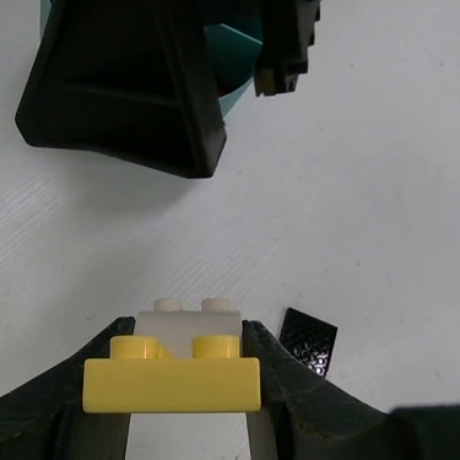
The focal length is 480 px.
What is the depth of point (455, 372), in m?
0.438
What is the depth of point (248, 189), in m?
0.402
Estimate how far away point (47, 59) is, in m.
0.142
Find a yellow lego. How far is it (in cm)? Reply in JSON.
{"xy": [141, 379], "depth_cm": 8.8}
